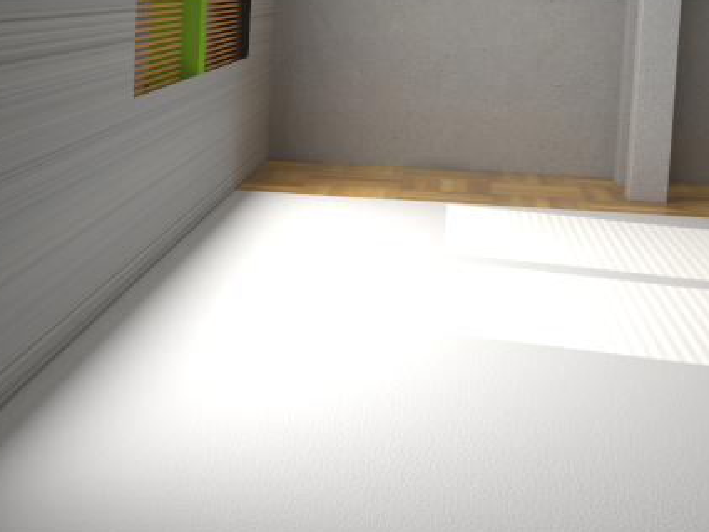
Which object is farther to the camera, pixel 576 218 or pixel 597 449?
pixel 576 218

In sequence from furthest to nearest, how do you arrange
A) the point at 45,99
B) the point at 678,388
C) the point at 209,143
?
the point at 209,143
the point at 678,388
the point at 45,99

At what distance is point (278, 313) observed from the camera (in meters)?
4.89

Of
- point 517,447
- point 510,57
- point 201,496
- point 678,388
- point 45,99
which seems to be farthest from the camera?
point 510,57

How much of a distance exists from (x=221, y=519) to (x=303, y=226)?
3.57m

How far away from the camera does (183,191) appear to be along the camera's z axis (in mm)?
6054

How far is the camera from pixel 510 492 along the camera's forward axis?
10.8 ft

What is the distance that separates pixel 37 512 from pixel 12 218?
2.96ft

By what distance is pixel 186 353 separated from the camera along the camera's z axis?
171 inches

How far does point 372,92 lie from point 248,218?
7.55 ft

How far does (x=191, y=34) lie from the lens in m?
6.18

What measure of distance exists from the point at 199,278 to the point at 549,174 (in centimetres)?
386

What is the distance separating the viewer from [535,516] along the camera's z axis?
3.17 metres

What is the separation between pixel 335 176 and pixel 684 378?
13.6ft

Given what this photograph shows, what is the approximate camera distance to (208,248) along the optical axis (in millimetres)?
5951

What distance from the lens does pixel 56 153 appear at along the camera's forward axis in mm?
4044

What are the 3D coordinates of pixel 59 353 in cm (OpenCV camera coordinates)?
(-84, 25, 426)

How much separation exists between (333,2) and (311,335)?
444cm

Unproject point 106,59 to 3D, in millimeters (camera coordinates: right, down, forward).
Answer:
(-767, -638, 4540)

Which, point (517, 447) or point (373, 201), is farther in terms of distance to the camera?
point (373, 201)

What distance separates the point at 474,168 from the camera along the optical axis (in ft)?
29.0

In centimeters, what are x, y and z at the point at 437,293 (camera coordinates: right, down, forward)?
(30, 10, 531)

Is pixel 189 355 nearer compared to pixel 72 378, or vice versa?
pixel 72 378
